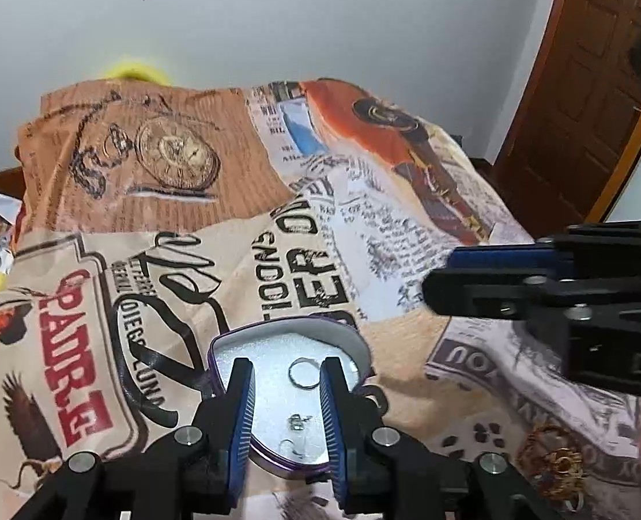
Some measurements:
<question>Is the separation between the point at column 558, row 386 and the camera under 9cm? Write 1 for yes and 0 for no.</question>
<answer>0</answer>
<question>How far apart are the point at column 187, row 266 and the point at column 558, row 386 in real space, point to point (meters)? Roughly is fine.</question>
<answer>Around 0.34m, point to point.</answer>
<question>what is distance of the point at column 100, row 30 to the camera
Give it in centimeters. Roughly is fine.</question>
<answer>Maybe 83cm.</answer>
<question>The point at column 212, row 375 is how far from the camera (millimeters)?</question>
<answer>Around 198mm.</answer>
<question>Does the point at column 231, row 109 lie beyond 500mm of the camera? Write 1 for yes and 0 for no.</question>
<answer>1</answer>
